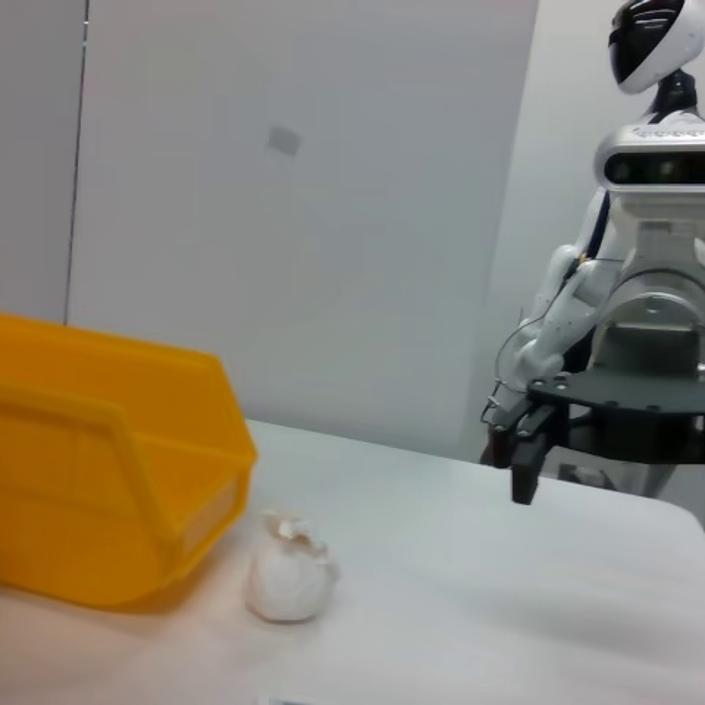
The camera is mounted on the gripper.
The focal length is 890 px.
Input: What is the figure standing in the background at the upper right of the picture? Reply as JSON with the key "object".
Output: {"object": "humanoid robot"}
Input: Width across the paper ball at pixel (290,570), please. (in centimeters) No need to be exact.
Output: 5
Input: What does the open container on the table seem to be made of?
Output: It seems to be made of plastic.
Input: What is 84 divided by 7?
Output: 84 divided by 7 is 12.
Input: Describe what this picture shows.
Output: A yellow-orange bin and a crumpled white object sit on a white table, with a black and silver robot gripper at the right and a white humanoid robot behind it.
